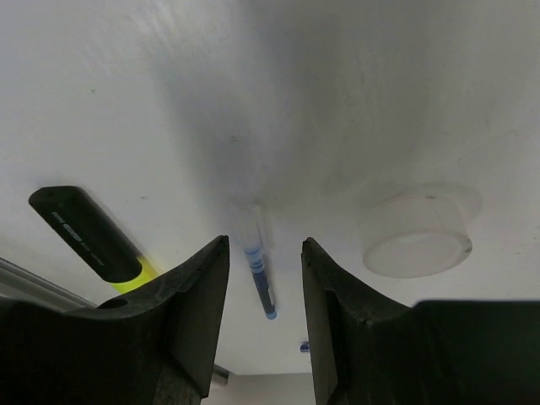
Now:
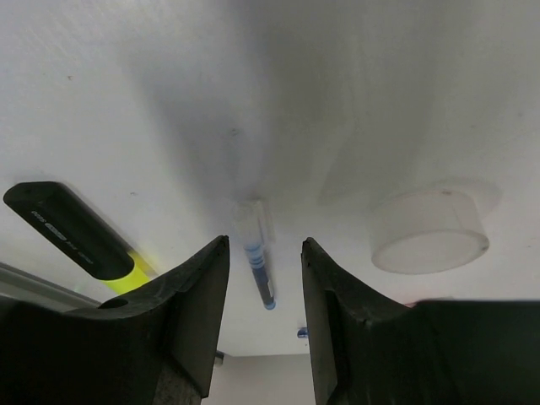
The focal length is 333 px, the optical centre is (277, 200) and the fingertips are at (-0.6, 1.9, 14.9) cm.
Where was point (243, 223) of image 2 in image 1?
[243, 226]
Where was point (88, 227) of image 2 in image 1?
[101, 229]
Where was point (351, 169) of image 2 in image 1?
[343, 171]
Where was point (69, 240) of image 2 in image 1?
[84, 241]
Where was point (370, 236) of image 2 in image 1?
[362, 237]
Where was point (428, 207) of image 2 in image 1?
[414, 210]
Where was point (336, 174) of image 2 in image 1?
[329, 176]
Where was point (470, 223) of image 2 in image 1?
[452, 225]
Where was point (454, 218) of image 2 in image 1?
[437, 222]
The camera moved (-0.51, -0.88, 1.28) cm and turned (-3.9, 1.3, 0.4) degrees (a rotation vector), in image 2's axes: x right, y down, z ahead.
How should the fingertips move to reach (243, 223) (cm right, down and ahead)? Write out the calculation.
In image 1: (243, 226)
Lens distortion: small
Without the rotation = (243, 226) rotated by (3.9, -1.3, -0.4) degrees = (236, 204)
Disparity in y = 204 - 223 = -19 px
Pixels from centre = 204 - 200 = 4 px
Depth = (focal length × move down - pixels from centre × move ahead) / disparity = (333 × (-0.88) - 4 × 1.28) / (-19) = (-293.04 - 5.12) / (-19) = -298.16 / (-19) = 15.7 cm
Right of the camera = (x - centre x) × depth / focal length = (243 - 277) × 15.7 / 333 = -1.6 cm
Down from the camera = (y - centre y) × depth / focal length = (223 - 200) × 15.7 / 333 = 1.1 cm
From the fingertips = (right, down, depth) - fingertips = (-1.6, 1.1, 15.7) - (-0.6, 1.9, 14.9) = (-1.0, -0.8, 0.8) cm
Between the fingers? maybe
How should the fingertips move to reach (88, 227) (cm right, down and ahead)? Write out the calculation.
In image 1: (101, 229)
Lens distortion: small
Without the rotation = (101, 229) rotated by (3.9, -1.3, -0.4) degrees = (92, 208)
Disparity in y = 208 - 227 = -19 px
Pixels from centre = 208 - 200 = 8 px
Depth = (focal length × move down - pixels from centre × move ahead) / disparity = (333 × (-0.88) - 8 × 1.28) / (-19) = (-293.04 - 10.24) / (-19) = -303.28 / (-19) = 16.0 cm
Right of the camera ≈ -9.3 cm
Down from the camera ≈ 1.3 cm
From the fingertips = (right, down, depth) - fingertips = (-9.3, 1.3, 16.0) - (-0.6, 1.9, 14.9) = (-8.7, -0.6, 1.1) cm
Between the fingers? no
